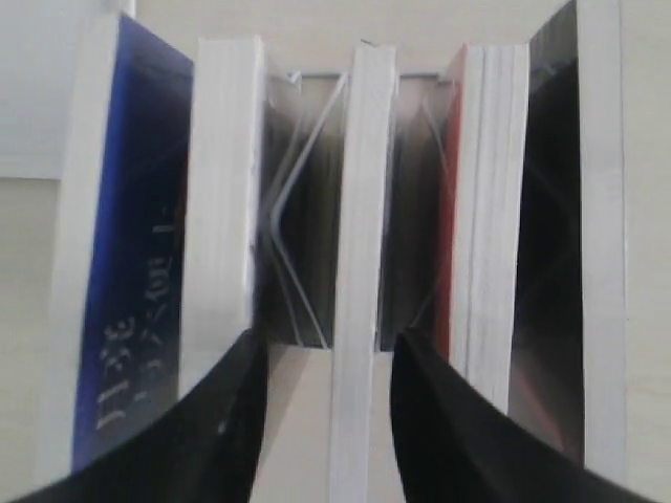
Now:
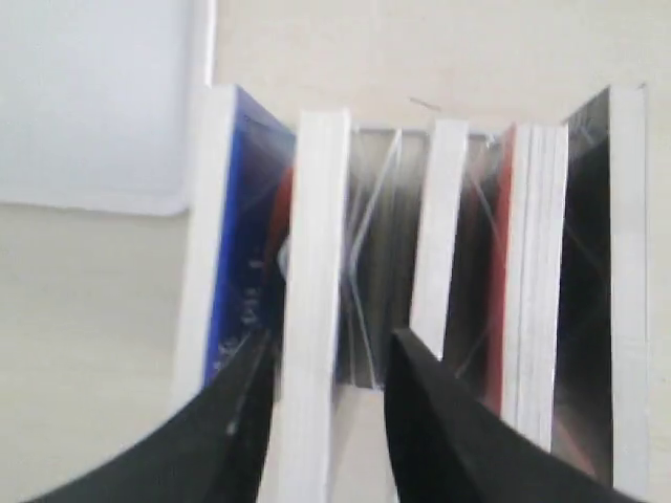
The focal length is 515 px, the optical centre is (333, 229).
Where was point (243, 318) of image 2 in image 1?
[149, 292]
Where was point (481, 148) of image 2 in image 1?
[432, 87]
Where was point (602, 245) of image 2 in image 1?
[570, 182]
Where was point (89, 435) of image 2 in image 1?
[22, 424]
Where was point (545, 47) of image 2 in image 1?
out of view
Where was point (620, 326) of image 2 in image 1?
[593, 279]
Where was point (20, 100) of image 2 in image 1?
out of view
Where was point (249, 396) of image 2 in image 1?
on the gripper
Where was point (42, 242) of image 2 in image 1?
out of view
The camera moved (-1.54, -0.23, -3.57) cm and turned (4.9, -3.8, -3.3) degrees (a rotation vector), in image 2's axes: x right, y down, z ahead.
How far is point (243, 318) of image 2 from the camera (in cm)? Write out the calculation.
Match in image 1: (149, 292)
Lens distortion: small
With the camera's turn undone = (149, 292) rotated by (-4.9, 3.8, 3.3) degrees = (180, 326)
Disparity in x = 180 - 243 = -63 px
Pixels from centre = 180 - 333 = -153 px
Depth = (focal length * move right - pixels from centre * move ahead) / disparity = (515 * (-1.54) - (-153) * (-3.57)) / (-63) = (-793.1 - 546.21) / (-63) = -1339.31 / (-63) = 21.3 cm
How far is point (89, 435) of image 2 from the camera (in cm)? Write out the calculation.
Match in image 1: (22, 424)
Lens distortion: small
With the camera's turn undone = (22, 424) rotated by (-4.9, 3.8, 3.3) degrees = (45, 450)
Disparity in x = 45 - 89 = -44 px
Pixels from centre = 45 - 333 = -288 px
Depth = (focal length * move right - pixels from centre * move ahead) / disparity = (515 * (-1.54) - (-288) * (-3.57)) / (-44) = (-793.1 - 1028.16) / (-44) = -1821.26 / (-44) = 41.4 cm
